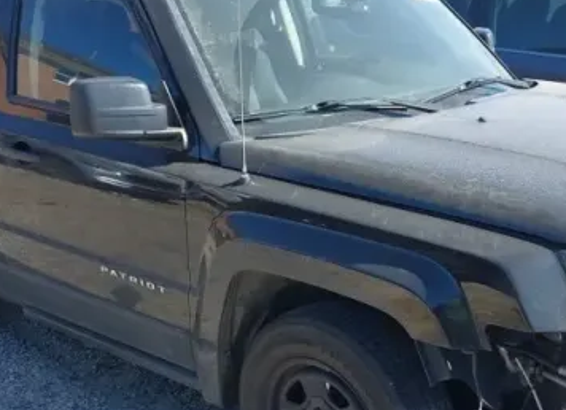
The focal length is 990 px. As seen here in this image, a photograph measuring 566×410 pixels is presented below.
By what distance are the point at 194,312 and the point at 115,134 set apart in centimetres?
70

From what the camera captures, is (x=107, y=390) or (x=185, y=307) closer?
(x=185, y=307)

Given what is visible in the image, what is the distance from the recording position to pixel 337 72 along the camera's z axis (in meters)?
3.80

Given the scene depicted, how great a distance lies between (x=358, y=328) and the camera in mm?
3044

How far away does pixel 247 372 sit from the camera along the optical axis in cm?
340

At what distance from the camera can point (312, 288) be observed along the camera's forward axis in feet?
10.8

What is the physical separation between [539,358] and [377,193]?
0.69 meters

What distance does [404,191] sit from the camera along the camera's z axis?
297 centimetres

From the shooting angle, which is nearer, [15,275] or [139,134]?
[139,134]

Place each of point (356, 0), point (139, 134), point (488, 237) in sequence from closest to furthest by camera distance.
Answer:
point (488, 237), point (139, 134), point (356, 0)

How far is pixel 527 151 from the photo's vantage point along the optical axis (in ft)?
10.3

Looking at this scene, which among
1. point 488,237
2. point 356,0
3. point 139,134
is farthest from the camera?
point 356,0

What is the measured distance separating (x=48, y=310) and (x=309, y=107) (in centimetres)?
160

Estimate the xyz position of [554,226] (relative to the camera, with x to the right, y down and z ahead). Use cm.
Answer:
(73, 6, 267)

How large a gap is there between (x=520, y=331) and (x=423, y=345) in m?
0.36

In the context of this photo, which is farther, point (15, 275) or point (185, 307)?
point (15, 275)

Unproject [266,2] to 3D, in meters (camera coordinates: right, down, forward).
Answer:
(-0.07, -0.78, 3.87)

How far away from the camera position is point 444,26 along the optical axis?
436 cm

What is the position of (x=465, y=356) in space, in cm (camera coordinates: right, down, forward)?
(54, 45, 290)

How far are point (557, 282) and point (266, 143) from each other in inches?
46.2

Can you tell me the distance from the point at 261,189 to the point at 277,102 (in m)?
0.49

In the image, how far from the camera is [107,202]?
12.5ft

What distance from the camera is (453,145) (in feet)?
10.6
